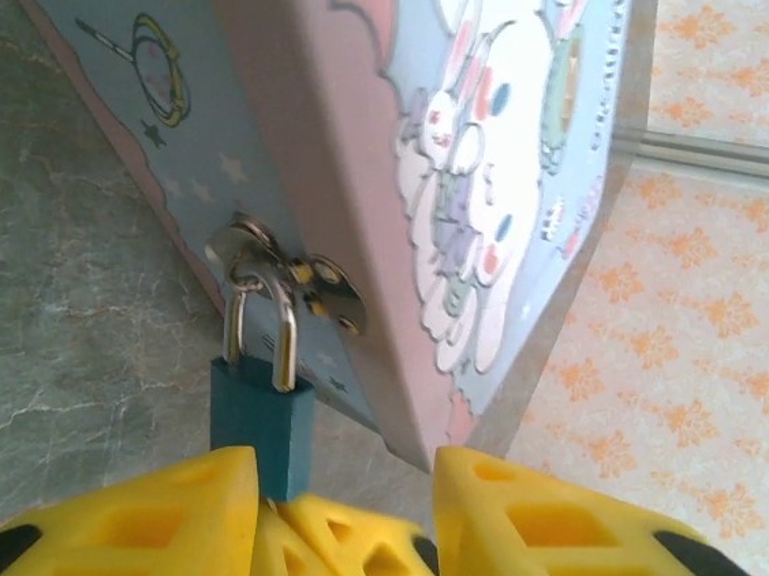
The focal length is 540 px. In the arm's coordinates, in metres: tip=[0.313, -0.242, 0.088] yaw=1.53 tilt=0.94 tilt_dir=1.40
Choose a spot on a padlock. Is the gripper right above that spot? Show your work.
Padlock: at (260, 416)
Going straight down, the gripper lands at: (260, 422)
Error right in the picture: about 0.001 m
Error up in the picture: about -0.001 m
Picture right, in the arm's axes = (cos(yaw), sin(yaw)) = (cos(1.53), sin(1.53)) = (0.041, 0.999)
Picture up, in the arm's axes = (-sin(yaw), cos(yaw)) = (-0.999, 0.041)
Move = error right * picture right + error up * picture up = 0.001 * (0.041, 0.999) + (-0.001) * (-0.999, 0.041) = (0.001, 0.001) m
Goal = tip + move = (0.313, -0.242) + (0.001, 0.001) = (0.314, -0.241) m
Length of the move = sqrt(0.001^2 + 0.001^2) = 0.001 m
Lined up (within 0.02 m)? 0.001 < 0.02, so yes
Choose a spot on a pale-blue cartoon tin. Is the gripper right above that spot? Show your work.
Pale-blue cartoon tin: at (508, 150)
Going straight down, the gripper lands at: (260, 422)
Error right in the picture: about 0.062 m
Error up in the picture: about 0.040 m
Picture right, in the arm's axes = (cos(yaw), sin(yaw)) = (cos(1.53), sin(1.53)) = (0.041, 0.999)
Picture up, in the arm's axes = (-sin(yaw), cos(yaw)) = (-0.999, 0.041)
Move = error right * picture right + error up * picture up = 0.062 * (0.041, 0.999) + 0.040 * (-0.999, 0.041) = (-0.037, 0.064) m
Goal = tip + move = (0.313, -0.242) + (-0.037, 0.064) = (0.276, -0.178) m
Length of the move = sqrt((-0.037)^2 + 0.064^2) = 0.074 m
Lined up (within 0.02 m)? 0.074 >= 0.02, so no
